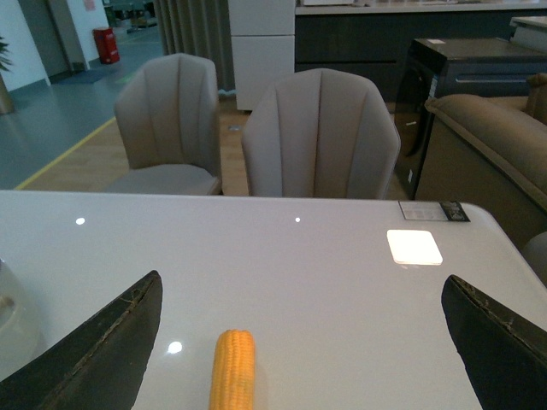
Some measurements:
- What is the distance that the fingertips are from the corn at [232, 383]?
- 32.4 cm.
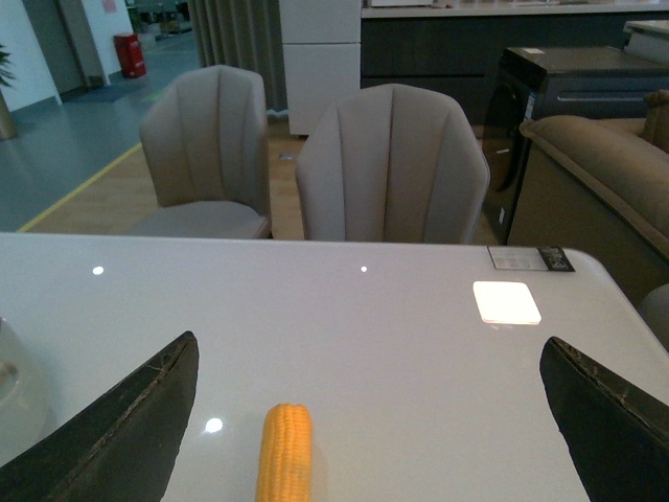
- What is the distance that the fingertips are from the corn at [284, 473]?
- 32.2 cm.
